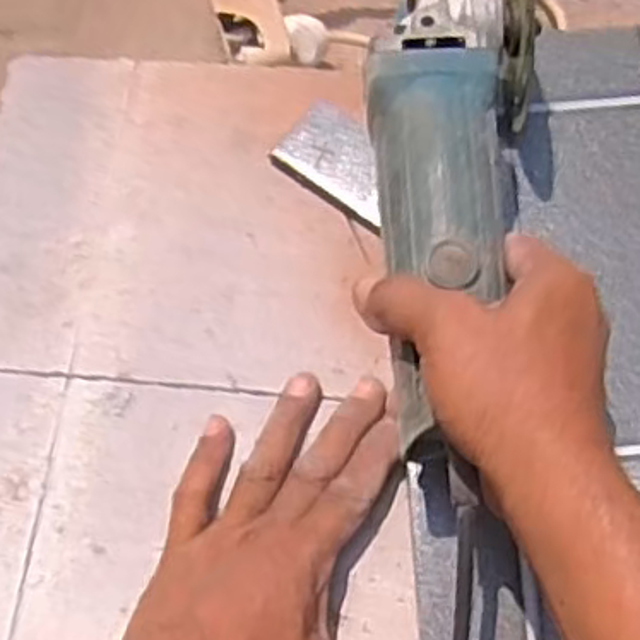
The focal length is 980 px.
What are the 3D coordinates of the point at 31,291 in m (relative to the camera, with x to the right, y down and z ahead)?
(-0.160, -0.015, 0.572)

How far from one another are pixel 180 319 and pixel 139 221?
0.068 metres

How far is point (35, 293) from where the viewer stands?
0.571 metres

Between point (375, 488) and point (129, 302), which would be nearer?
point (375, 488)

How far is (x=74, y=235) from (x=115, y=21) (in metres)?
0.216

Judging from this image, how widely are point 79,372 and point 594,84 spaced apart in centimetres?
32.9

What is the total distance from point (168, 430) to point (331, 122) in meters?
0.202

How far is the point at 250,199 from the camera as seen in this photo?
576 mm

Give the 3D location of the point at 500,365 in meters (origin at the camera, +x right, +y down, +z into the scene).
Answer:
(0.070, 0.018, 0.373)

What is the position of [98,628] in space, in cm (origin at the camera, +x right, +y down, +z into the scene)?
(-11.0, 15.5, 49.6)

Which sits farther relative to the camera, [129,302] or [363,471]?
[129,302]

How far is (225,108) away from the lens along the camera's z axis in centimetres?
60.3

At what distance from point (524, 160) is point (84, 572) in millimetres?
321

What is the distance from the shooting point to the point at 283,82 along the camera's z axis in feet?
1.994

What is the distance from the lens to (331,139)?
581mm

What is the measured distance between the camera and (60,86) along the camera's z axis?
61.9 centimetres

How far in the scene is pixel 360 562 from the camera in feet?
1.618

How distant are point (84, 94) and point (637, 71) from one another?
1.069ft

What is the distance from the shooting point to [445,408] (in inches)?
14.92

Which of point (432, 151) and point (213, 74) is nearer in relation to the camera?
point (432, 151)

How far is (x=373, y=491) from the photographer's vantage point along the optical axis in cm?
47.8
